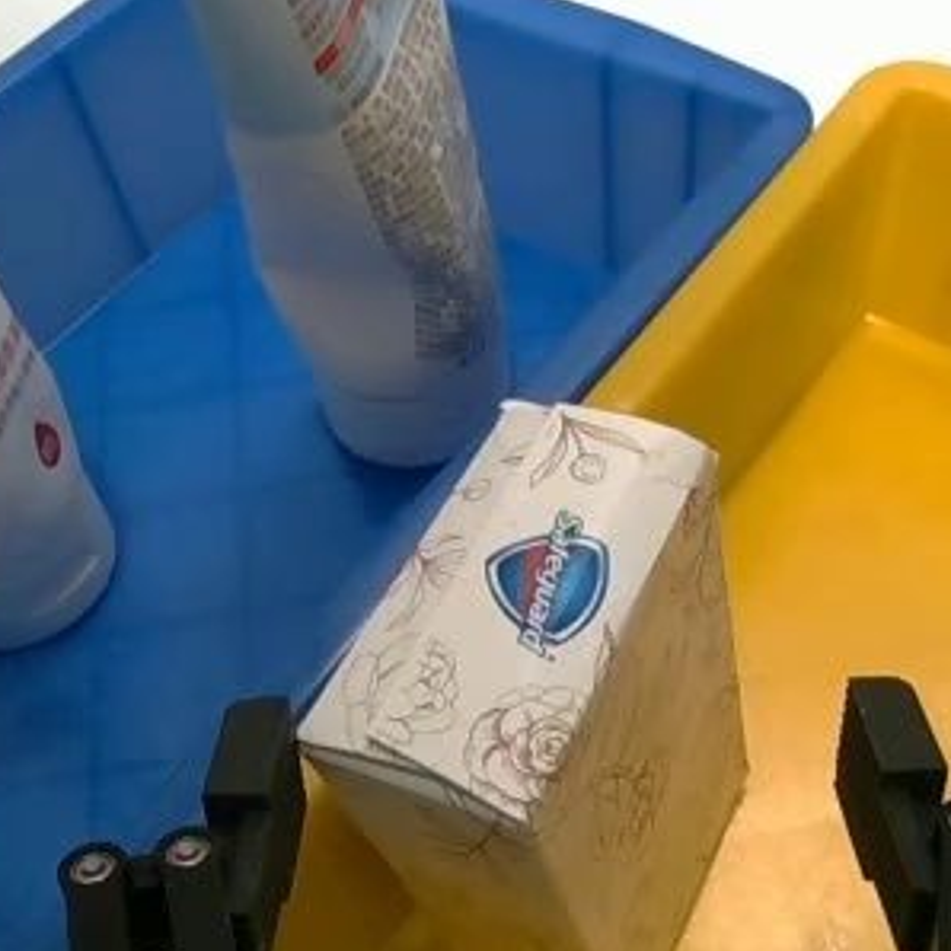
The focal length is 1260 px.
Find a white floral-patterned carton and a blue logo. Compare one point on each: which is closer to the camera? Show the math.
White floral-patterned carton: pixel (528, 726), depth ≈ 14.2 cm
Blue logo: pixel (550, 582), depth ≈ 16.2 cm
Depths: 14.2 < 16.2
Closer to the camera: white floral-patterned carton
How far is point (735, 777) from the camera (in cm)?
24.0
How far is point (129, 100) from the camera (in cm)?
32.4
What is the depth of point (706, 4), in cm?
39.7
